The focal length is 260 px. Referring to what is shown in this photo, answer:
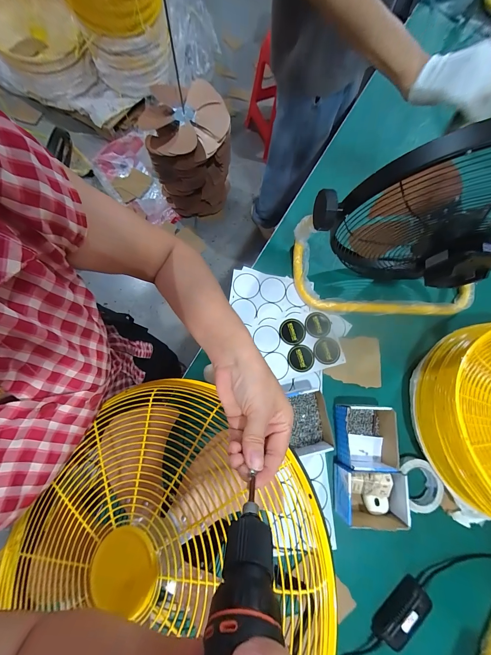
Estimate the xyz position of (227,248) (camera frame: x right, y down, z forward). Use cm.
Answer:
(-9.6, -44.1, 147.0)

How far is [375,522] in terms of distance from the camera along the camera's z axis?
22.32 inches

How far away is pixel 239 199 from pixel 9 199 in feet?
5.39

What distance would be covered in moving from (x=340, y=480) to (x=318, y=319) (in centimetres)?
37.8

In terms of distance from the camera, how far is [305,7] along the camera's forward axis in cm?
49.5

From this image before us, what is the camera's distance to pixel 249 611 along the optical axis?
0.14 meters

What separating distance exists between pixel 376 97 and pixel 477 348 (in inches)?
29.39

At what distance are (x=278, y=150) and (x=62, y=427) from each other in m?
1.20

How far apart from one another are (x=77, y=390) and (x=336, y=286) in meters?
0.64

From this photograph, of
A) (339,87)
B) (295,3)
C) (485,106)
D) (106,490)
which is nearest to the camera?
(106,490)

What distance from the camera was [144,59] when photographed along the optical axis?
1.35 m

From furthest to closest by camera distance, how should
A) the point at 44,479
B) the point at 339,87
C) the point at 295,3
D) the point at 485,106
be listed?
the point at 339,87 > the point at 295,3 > the point at 485,106 > the point at 44,479

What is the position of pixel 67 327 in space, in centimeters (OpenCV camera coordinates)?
(-16.8, 0.0, 24.8)

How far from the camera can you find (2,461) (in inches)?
8.71

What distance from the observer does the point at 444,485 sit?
1.930ft

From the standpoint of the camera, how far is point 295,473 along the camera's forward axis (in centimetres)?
31.6

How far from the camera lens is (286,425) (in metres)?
0.26

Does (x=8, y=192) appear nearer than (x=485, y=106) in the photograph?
Yes

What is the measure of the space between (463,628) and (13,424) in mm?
944

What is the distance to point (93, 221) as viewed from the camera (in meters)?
0.25

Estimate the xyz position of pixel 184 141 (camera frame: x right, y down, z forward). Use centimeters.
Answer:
(-25.0, -76.1, 107.7)

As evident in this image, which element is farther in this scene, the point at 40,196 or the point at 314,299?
the point at 314,299

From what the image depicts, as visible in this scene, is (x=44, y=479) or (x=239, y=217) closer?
(x=44, y=479)
